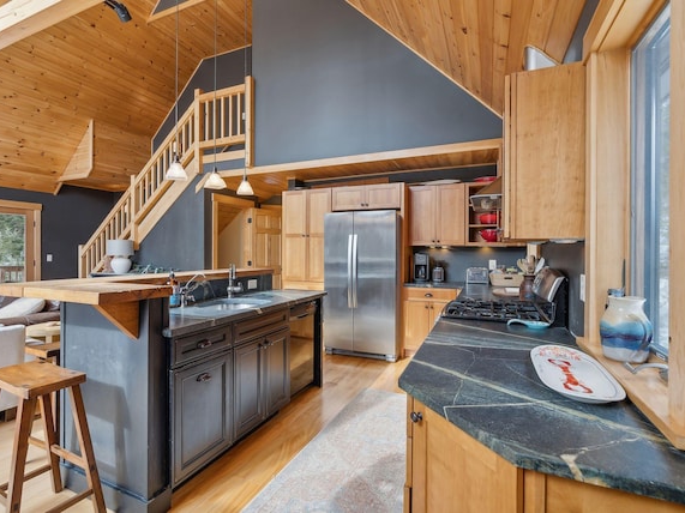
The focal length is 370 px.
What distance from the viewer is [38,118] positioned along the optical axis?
19.1 feet

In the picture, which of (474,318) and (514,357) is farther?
(474,318)

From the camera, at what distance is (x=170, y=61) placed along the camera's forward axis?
266 inches

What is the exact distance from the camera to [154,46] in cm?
629

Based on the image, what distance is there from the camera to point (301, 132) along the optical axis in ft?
16.8

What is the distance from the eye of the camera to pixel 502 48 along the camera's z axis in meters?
2.78

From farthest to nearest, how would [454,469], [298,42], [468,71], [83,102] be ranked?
[83,102], [298,42], [468,71], [454,469]

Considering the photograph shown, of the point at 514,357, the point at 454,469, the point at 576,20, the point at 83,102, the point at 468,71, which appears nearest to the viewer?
the point at 454,469

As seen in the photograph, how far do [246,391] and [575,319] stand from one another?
1.97m

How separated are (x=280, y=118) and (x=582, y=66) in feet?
14.1

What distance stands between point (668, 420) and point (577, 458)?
0.85 ft

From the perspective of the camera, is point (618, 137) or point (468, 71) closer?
point (618, 137)

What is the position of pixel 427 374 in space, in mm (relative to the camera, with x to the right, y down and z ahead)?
(278, 389, 1236)

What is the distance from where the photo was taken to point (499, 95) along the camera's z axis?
3.74 m

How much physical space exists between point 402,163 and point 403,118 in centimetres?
55

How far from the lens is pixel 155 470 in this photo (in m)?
1.80

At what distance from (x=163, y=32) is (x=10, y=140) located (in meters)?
3.04

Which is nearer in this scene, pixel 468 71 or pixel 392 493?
pixel 392 493

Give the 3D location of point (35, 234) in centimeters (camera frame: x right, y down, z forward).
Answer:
(-577, -42, 676)

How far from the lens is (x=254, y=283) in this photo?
3532 millimetres

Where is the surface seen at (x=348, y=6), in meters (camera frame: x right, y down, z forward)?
(0.07, -3.28, 4.88)

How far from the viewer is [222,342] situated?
222 cm

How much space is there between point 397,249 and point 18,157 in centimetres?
657
